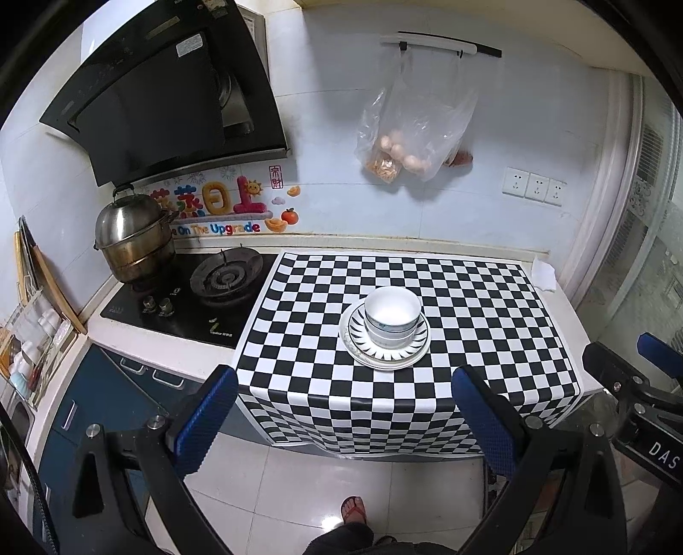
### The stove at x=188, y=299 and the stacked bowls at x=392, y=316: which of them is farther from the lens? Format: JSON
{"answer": "stove"}

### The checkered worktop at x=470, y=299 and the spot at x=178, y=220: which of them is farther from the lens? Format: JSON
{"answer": "spot at x=178, y=220"}

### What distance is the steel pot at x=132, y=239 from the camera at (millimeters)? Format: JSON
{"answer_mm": 623}

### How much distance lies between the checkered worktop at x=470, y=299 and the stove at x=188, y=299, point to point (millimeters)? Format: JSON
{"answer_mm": 859}

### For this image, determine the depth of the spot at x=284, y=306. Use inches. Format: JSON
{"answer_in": 27.8}

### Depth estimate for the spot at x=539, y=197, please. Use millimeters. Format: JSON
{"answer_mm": 667}

